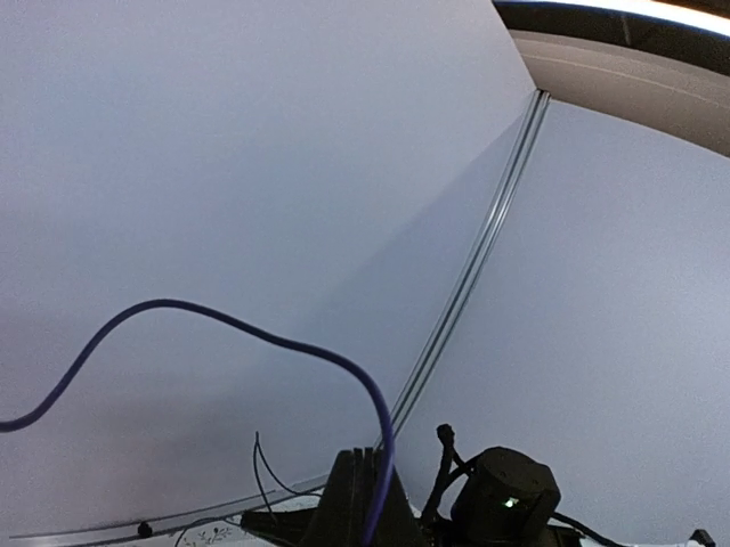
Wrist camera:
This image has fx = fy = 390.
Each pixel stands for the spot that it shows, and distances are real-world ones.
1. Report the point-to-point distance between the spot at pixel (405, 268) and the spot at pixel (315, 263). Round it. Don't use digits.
twenty centimetres
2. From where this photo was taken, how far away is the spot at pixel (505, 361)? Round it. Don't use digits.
seventy-three centimetres
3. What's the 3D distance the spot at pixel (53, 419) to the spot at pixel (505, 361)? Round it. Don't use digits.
seventy-six centimetres
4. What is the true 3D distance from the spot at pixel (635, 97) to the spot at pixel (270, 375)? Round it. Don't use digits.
two hundred seventy-five centimetres
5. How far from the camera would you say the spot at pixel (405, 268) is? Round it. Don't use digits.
sixty-four centimetres
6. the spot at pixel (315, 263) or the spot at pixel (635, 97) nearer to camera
the spot at pixel (315, 263)
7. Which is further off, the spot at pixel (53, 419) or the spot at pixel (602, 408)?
the spot at pixel (602, 408)
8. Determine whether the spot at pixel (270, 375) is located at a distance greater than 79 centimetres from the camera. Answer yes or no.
no
